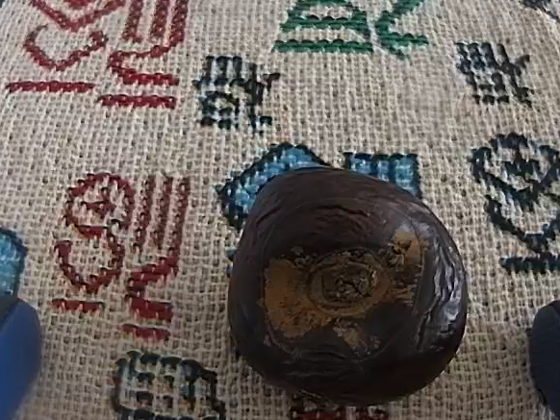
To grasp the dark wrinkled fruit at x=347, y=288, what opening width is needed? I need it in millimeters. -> approximately 38 mm
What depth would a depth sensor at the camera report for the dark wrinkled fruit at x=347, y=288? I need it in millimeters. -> approximately 88 mm
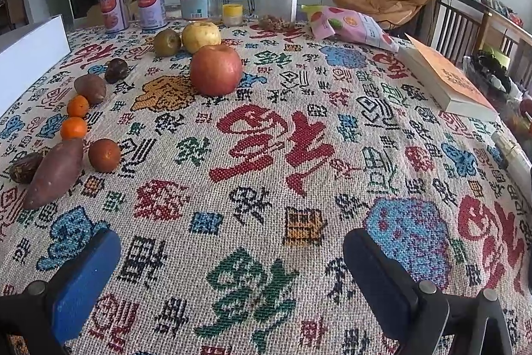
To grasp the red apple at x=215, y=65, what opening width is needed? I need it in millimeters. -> approximately 61 mm
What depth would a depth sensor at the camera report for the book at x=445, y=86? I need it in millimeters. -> approximately 293 mm
